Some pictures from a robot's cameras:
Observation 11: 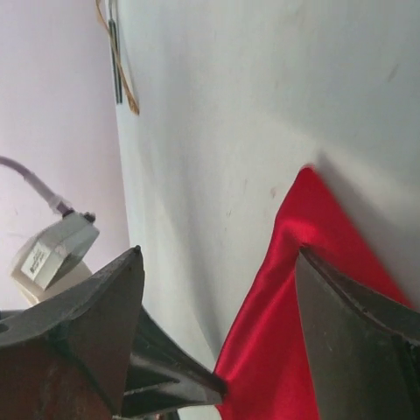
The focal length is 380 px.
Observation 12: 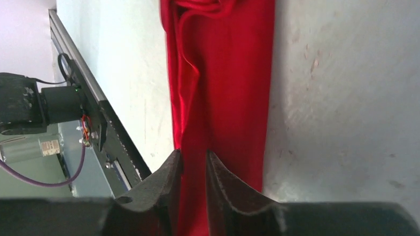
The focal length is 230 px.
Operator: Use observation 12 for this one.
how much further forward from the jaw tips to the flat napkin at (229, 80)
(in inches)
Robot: 1.0 inches forward.
